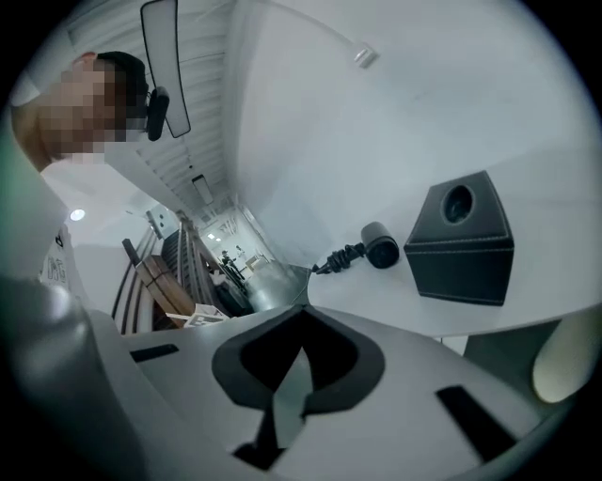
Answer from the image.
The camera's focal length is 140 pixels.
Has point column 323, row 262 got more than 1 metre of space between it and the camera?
No.
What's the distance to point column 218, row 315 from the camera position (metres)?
It's about 0.874 metres away.
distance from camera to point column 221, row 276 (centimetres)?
218.9 centimetres from the camera.
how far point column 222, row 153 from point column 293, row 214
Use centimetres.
Around 187.7 centimetres, point to point.
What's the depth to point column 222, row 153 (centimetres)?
Around 210.4 centimetres.
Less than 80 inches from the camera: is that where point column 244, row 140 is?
Yes.
